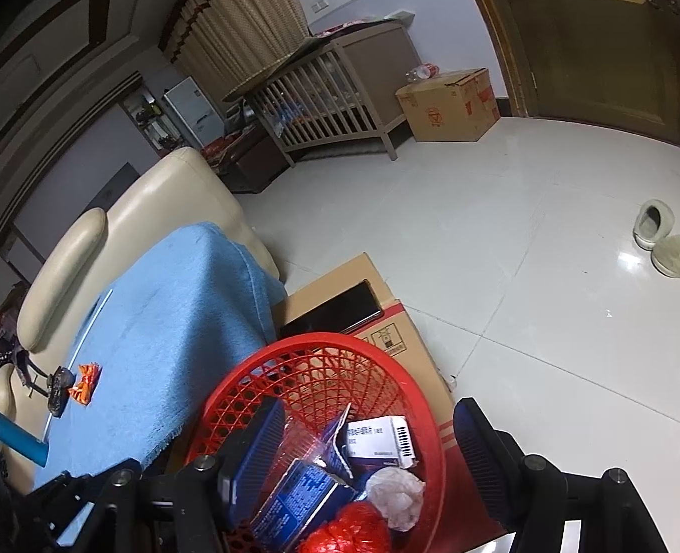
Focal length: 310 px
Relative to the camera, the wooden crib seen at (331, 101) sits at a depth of 1.76 m.
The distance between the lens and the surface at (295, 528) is 0.18 m.
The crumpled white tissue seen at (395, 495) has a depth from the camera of 0.18 m.
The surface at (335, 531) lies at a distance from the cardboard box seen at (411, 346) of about 0.24 m.
